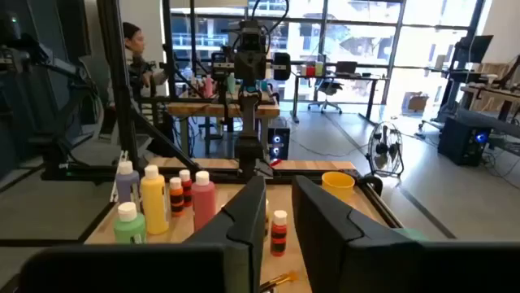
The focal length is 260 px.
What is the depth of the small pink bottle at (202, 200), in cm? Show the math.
Real span: about 4.6 cm
Edges: (193, 201), (215, 200)
Apparent span = sqrt((215 - 193)^2 + (201 - 200)^2) = 22 px
Distance = focal length * real span / apparent span = 260 * 4.6 / 22 = 54.4 cm
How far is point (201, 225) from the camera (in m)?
0.573
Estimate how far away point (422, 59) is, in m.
4.503
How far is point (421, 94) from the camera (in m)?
4.693
